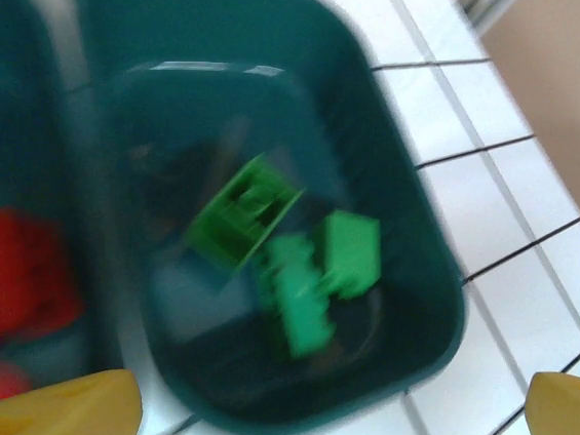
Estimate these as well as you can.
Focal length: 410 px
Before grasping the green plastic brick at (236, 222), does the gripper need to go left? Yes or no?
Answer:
Yes.
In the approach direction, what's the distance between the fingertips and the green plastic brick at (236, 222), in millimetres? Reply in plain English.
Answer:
The gripper's remaining advance to be level with the green plastic brick at (236, 222) is 118 millimetres.
